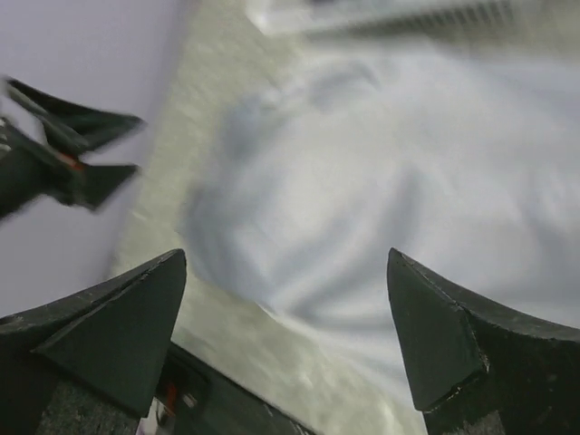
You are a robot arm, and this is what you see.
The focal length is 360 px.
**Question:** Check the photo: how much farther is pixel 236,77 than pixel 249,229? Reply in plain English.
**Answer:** 0.11 m behind.

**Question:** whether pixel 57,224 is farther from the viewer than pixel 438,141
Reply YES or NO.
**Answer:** YES

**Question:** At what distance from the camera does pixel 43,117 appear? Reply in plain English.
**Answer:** It's about 0.33 m away.

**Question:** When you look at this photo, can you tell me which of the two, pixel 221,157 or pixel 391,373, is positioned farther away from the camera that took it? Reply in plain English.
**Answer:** Pixel 221,157 is more distant.

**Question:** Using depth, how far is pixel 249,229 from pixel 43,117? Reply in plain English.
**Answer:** About 0.29 m.

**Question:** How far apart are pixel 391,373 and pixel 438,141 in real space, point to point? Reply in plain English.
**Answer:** About 0.26 m apart.

